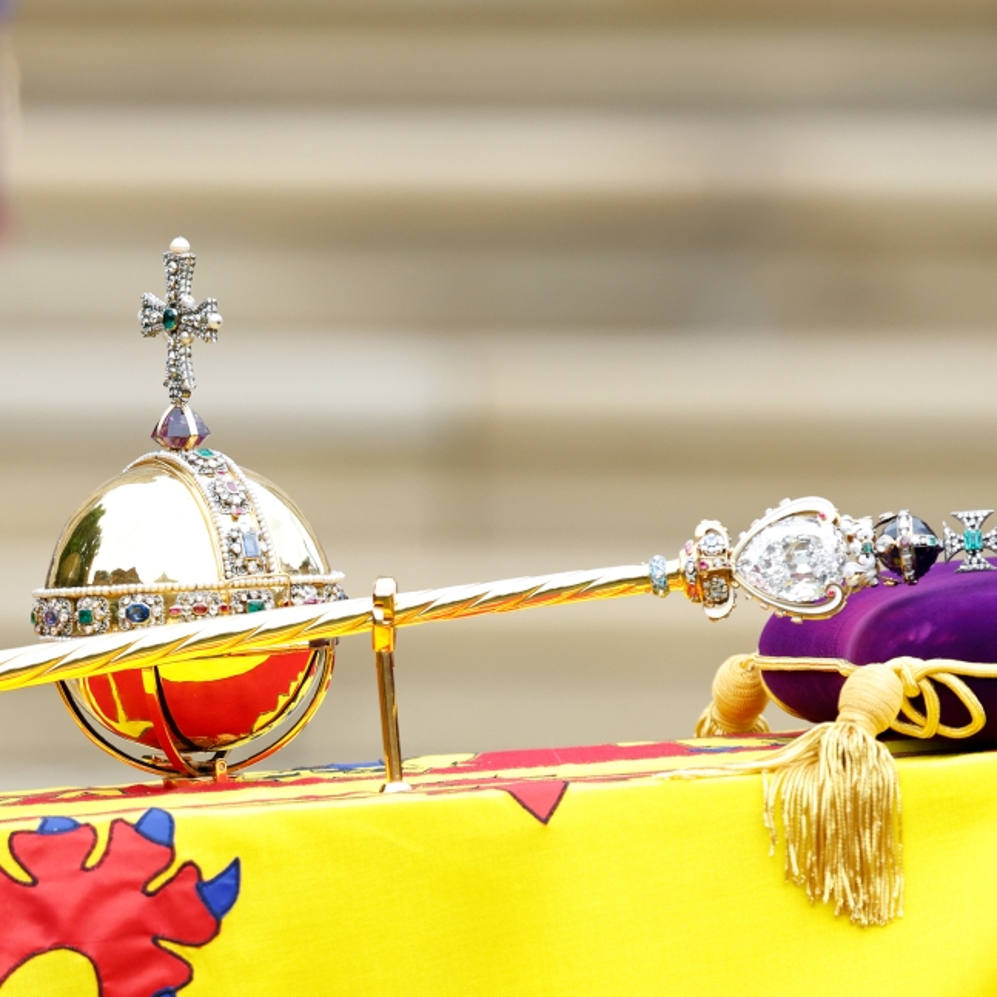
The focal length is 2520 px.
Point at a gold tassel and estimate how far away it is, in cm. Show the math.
Position in the image: (845, 803)
Endpoints: (839, 914), (860, 668)
Size in pixels = √((860 − 839)² + (914 − 668)²) = 247 px
Actual size ≈ 12.8 cm
Distance = focal length × actual size / size in pixels = 2520 × 12.8 / 247 = 130.6 cm
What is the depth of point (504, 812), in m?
1.283
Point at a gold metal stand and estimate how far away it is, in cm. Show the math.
Position in the image: (387, 683)
Endpoints: (381, 578), (395, 792)
Size in pixels = √((395 − 381)² + (792 − 578)²) = 214 px
Actual size ≈ 11.4 cm
Distance = focal length × actual size / size in pixels = 2520 × 11.4 / 214 = 134.2 cm
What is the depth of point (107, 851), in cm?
126.1
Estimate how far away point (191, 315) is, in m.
1.489
